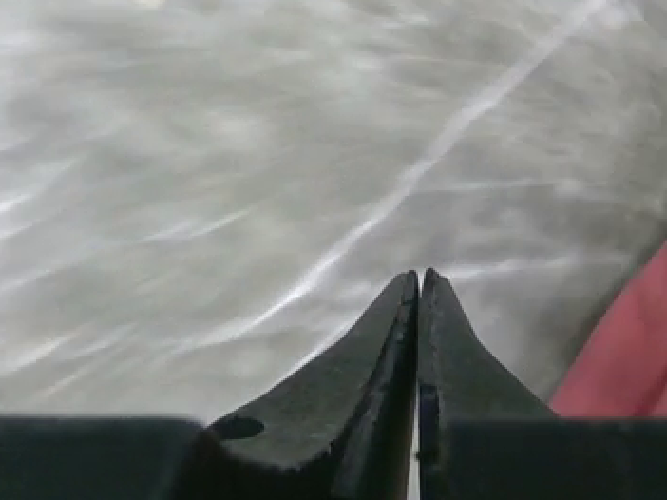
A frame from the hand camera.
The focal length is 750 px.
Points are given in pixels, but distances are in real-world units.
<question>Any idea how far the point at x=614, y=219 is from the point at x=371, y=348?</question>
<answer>6.6 in</answer>
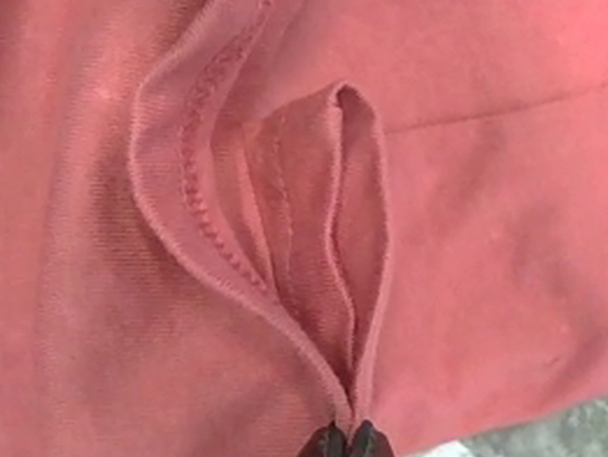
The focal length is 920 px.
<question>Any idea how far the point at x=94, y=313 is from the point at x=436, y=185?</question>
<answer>3.0 in</answer>
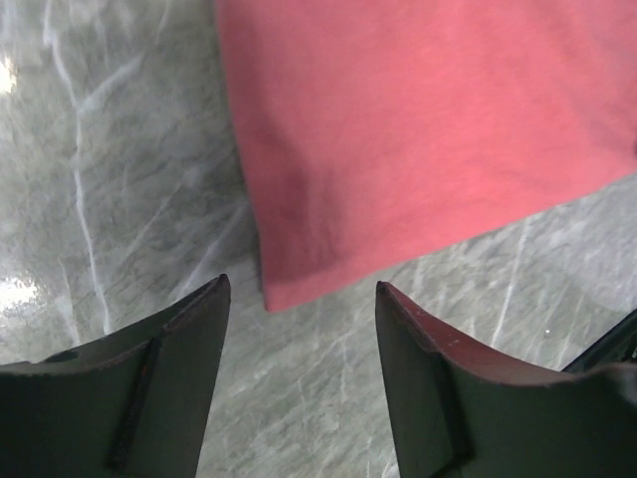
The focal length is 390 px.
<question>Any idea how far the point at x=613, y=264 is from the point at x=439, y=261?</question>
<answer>10.2 in</answer>
